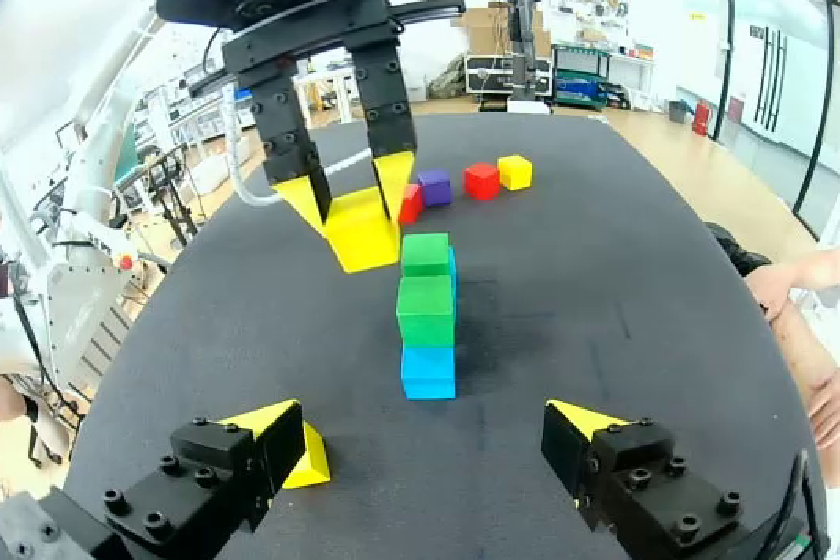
Discarding the one that sits higher in the picture, which of the held yellow cube @ (364, 230) or the blue cube @ (428, 368) is kept?
1. the held yellow cube 2. the blue cube
-> 2
If y increases upward from the bottom of the image, is the y of the blue cube @ (428, 368) minus the y of the held yellow cube @ (364, 230) negative or positive?
1. negative 2. positive
-> 1
